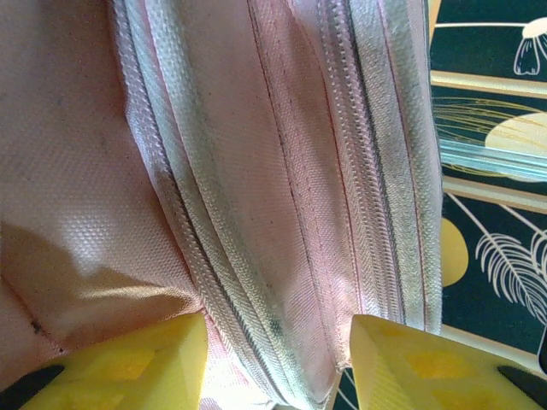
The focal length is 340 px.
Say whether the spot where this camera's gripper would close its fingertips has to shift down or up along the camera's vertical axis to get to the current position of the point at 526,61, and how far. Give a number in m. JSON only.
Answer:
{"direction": "up", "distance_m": 0.266}

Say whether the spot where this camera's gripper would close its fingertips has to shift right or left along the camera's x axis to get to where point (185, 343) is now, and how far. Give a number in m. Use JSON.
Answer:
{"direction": "left", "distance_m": 0.020}

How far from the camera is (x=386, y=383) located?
6.7 centimetres

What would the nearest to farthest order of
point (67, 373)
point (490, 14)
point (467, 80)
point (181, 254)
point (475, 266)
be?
point (67, 373) → point (181, 254) → point (490, 14) → point (467, 80) → point (475, 266)

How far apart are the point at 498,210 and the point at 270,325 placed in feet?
2.912

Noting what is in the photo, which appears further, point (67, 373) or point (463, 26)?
point (463, 26)

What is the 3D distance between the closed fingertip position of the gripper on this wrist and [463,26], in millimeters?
595

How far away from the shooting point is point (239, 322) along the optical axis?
0.297 feet

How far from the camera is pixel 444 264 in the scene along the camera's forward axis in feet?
2.617

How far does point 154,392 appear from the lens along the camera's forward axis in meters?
0.056

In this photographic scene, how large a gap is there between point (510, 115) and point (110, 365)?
2.668ft

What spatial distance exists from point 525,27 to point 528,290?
0.551 metres

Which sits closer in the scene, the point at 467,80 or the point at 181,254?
the point at 181,254

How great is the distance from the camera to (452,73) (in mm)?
610

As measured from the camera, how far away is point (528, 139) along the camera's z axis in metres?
0.719

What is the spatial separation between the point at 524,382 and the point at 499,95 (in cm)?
72.1

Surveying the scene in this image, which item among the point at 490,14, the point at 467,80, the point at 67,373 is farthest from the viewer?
the point at 467,80

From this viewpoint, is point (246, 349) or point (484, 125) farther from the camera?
point (484, 125)

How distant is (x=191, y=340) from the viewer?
77 millimetres

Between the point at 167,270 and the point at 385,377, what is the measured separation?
0.179 ft

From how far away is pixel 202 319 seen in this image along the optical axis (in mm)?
86

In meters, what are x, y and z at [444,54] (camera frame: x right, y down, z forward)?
(0.296, -0.262, 0.574)

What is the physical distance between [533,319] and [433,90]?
534 millimetres

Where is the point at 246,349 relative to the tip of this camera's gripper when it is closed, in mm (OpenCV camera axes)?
(-9, 7, 3)

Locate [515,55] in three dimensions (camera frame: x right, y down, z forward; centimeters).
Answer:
(38.6, -24.0, 53.0)

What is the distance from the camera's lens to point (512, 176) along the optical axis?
79.8 centimetres

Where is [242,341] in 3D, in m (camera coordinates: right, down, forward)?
(-0.008, 0.038, 0.095)
